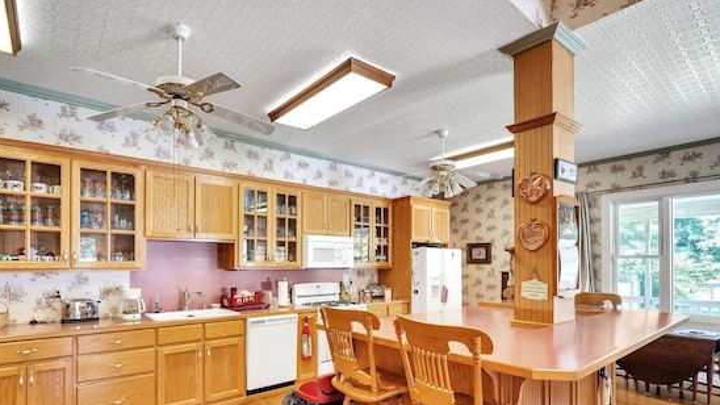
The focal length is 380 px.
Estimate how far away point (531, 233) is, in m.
2.367
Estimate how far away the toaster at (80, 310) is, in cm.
313.5
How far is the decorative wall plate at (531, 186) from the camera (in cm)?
235.7
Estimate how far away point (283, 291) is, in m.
4.305
